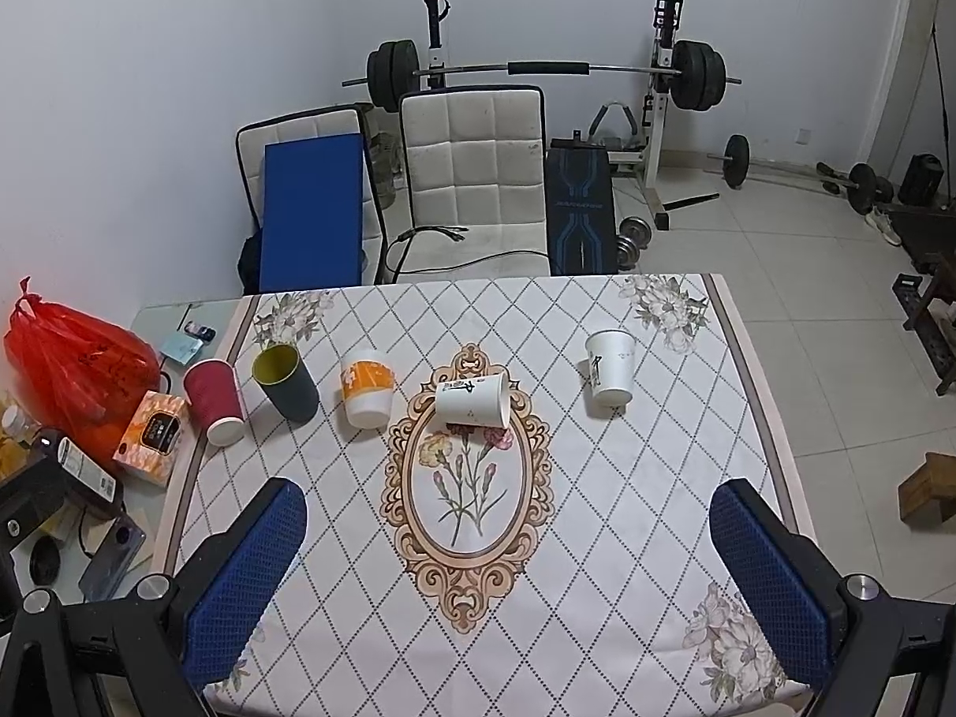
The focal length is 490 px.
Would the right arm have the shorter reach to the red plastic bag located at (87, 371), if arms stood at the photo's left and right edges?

no

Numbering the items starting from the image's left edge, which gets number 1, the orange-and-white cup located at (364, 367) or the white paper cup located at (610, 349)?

the orange-and-white cup

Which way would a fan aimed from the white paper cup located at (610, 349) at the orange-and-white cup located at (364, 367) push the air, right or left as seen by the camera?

left

